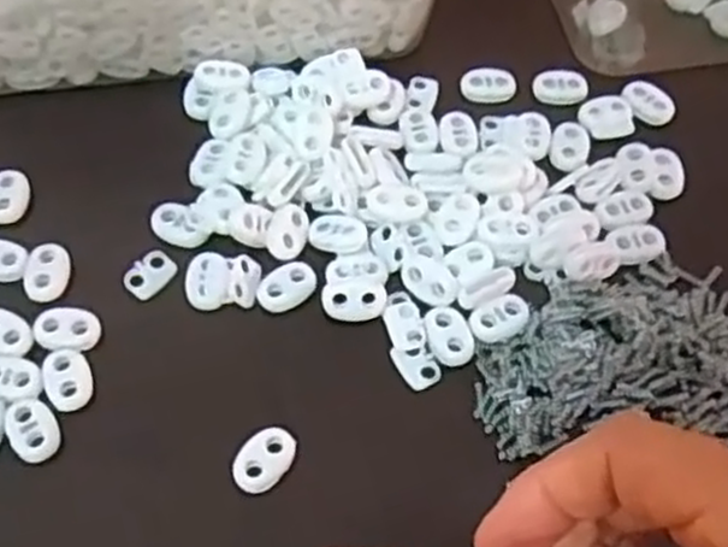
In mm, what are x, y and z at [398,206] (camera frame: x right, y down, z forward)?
(13, -25, 344)

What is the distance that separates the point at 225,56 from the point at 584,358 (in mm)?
186

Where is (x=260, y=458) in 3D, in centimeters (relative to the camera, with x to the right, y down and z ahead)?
(-3.3, 5.9, 29.7)

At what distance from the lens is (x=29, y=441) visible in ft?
0.974

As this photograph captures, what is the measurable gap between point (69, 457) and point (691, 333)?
0.215 meters

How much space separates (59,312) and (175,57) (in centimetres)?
11.8

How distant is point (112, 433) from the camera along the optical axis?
30.3 centimetres

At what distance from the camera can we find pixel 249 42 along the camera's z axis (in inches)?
14.74

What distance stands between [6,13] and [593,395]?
0.253m

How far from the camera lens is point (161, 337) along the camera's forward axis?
1.055 feet

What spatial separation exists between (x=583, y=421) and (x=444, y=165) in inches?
4.40

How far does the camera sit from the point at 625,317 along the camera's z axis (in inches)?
12.75

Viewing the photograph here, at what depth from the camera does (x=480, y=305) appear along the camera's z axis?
328 mm

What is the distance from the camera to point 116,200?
1.150ft

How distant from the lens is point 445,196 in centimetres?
34.7

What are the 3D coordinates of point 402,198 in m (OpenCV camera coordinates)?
(0.014, -0.028, 0.345)

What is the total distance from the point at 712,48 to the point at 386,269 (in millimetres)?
188

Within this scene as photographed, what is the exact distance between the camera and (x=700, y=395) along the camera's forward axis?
31.4 cm

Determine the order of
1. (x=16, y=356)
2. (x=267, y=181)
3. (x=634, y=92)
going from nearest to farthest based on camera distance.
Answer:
1. (x=16, y=356)
2. (x=267, y=181)
3. (x=634, y=92)

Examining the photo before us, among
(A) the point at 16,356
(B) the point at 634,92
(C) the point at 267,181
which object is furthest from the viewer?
(B) the point at 634,92

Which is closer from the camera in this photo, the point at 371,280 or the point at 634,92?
the point at 371,280

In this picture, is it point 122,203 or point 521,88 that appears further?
point 521,88

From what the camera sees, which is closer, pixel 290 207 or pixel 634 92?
pixel 290 207
